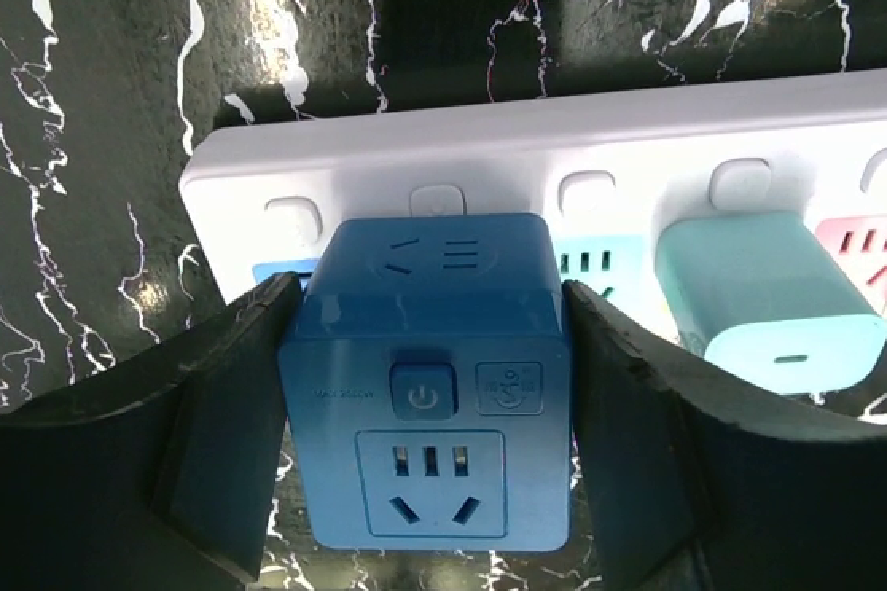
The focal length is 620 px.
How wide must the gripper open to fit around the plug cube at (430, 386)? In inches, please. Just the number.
2.2

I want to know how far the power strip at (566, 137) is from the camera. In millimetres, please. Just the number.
163

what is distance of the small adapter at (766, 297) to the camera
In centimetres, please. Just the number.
14.7

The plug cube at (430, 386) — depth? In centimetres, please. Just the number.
12.1

